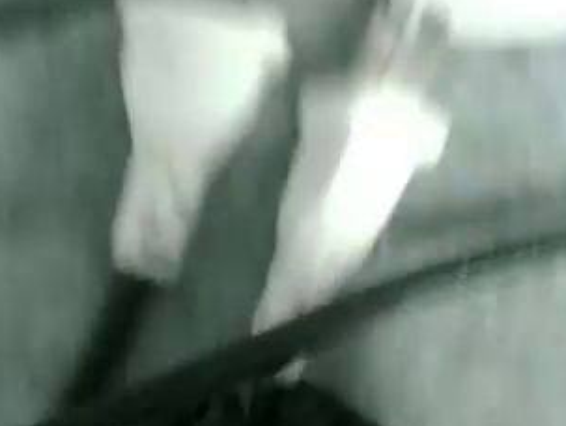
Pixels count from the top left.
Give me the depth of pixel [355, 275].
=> 12 centimetres
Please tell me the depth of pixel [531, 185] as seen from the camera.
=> 11 centimetres
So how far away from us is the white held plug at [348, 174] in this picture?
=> 11 centimetres
